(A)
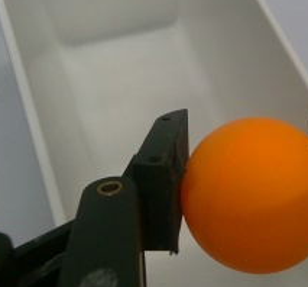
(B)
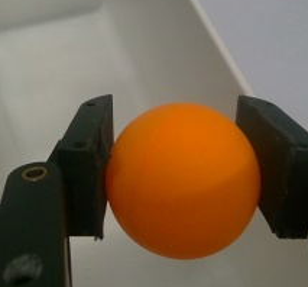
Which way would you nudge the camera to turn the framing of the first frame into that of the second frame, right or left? right
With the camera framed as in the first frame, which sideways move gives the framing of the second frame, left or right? right
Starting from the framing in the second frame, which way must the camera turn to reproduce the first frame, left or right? left
